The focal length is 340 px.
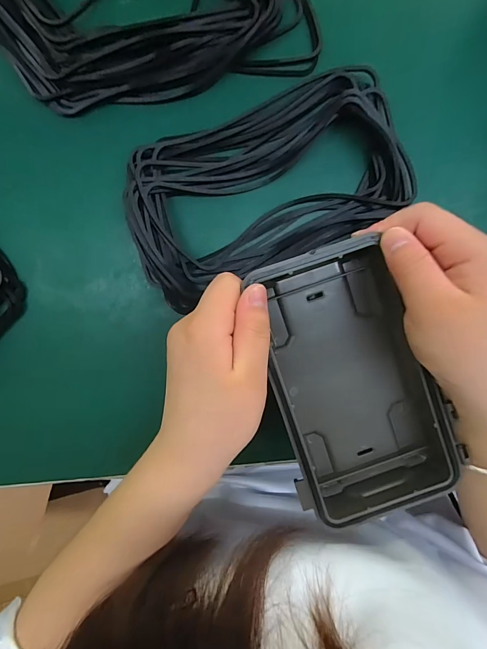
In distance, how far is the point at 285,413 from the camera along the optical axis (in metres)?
0.207

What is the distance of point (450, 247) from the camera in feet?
0.591

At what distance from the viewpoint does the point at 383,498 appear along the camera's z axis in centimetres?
21.8

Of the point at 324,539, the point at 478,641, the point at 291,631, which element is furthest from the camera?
the point at 324,539

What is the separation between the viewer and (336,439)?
240 millimetres

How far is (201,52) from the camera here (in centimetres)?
23.1

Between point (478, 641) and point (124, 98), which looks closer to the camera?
point (478, 641)

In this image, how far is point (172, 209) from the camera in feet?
0.794

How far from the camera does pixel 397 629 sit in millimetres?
172

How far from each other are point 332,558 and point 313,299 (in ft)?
0.535

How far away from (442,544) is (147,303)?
0.296 metres

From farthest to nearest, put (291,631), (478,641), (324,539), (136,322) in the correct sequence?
(136,322)
(324,539)
(291,631)
(478,641)

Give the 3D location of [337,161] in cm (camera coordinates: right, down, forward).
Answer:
(6.9, -12.1, 24.7)

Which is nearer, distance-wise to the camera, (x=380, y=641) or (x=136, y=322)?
(x=380, y=641)

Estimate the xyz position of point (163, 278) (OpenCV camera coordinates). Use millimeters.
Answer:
(-56, -33, 235)

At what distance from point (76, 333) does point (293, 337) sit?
0.540 feet

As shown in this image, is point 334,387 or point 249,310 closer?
point 249,310

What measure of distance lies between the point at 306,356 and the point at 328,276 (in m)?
0.057

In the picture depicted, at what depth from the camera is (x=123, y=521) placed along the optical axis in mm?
206

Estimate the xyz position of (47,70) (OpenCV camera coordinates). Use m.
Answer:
(-0.129, -0.168, 0.221)

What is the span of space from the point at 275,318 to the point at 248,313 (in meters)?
0.051

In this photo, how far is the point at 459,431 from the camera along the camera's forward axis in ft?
0.699

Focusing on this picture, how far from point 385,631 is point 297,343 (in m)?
0.161
